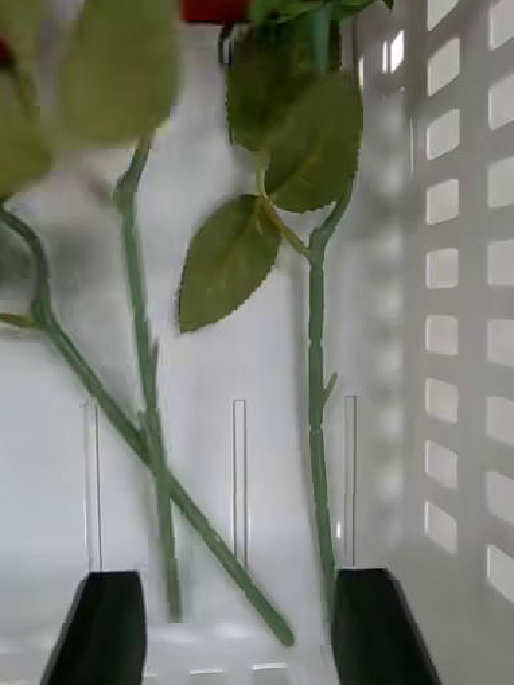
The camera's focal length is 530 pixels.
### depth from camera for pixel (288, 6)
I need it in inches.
That's 7.8in.

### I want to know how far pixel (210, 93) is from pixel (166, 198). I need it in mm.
Around 47mm, point to point.

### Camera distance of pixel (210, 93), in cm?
About 21.3cm.

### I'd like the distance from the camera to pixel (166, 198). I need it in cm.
21.4cm.

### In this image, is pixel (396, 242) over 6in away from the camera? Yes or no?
yes

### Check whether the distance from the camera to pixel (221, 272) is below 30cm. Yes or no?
yes

